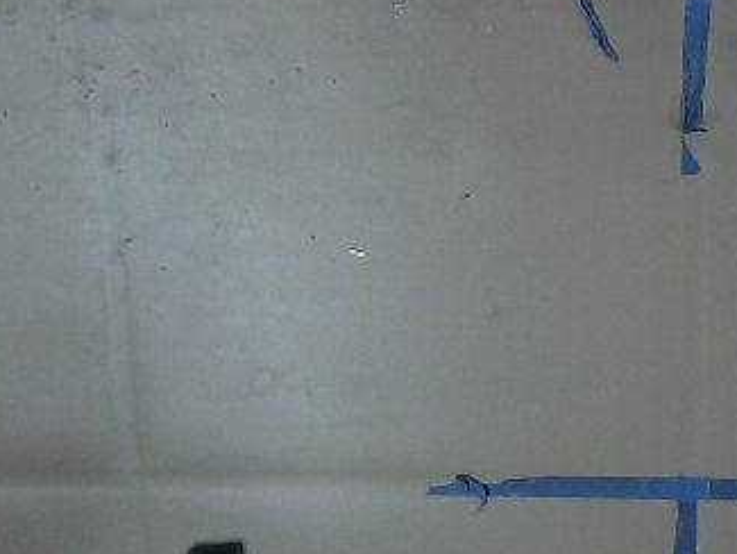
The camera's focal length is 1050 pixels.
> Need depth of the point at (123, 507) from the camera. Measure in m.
0.507 m
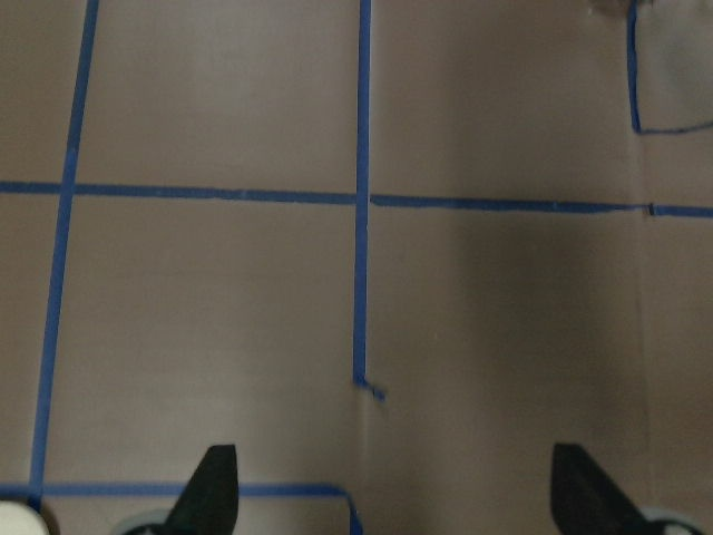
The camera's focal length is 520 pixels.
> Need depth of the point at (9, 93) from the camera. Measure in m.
0.429 m
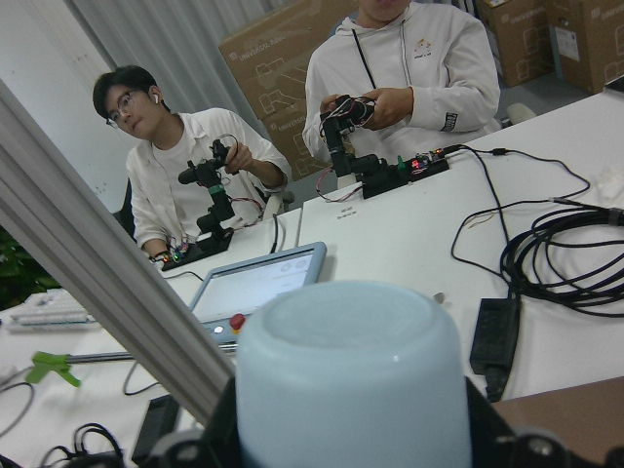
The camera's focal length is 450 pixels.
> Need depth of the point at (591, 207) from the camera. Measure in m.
0.692 m
